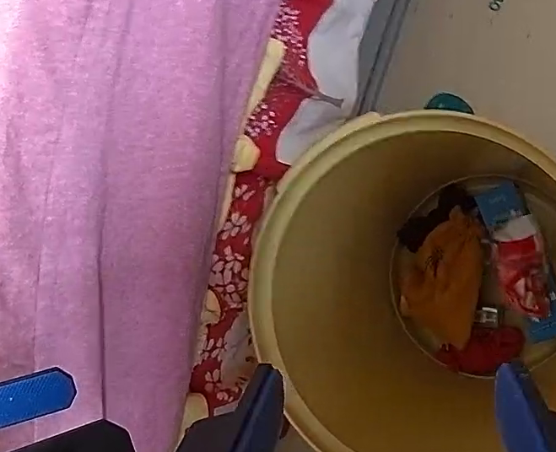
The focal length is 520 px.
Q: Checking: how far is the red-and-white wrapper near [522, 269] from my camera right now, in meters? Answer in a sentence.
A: The distance between the lens and the red-and-white wrapper near [522, 269] is 0.486 metres.
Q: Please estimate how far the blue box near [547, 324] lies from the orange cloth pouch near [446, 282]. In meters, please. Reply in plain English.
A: Straight-line distance, the blue box near [547, 324] to the orange cloth pouch near [446, 282]: 0.119 metres.
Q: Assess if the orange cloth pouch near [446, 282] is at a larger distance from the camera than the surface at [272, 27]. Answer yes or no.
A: Yes.
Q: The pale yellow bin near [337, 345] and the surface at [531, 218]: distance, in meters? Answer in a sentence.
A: Measured point to point, the pale yellow bin near [337, 345] and the surface at [531, 218] are 0.239 metres apart.
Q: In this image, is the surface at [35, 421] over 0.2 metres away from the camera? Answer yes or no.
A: Yes.
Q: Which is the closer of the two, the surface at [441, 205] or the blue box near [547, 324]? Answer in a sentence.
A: Between the surface at [441, 205] and the blue box near [547, 324], the one more in the foreground is the blue box near [547, 324].
